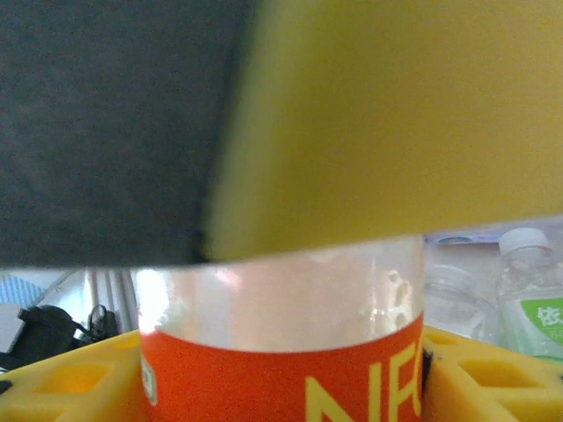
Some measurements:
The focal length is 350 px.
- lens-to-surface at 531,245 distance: 26.1 centimetres
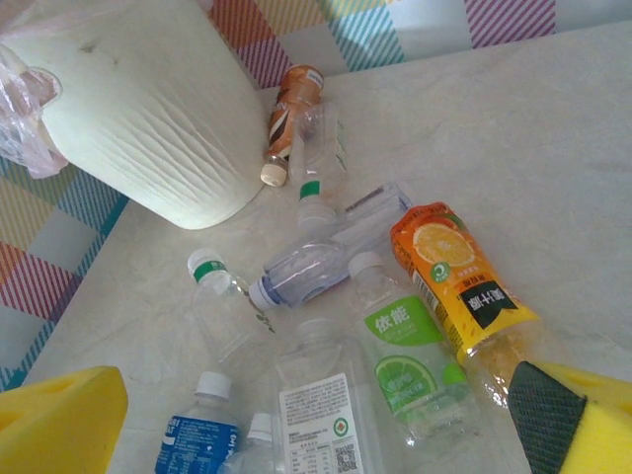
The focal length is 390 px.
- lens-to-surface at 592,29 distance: 40.3 centimetres
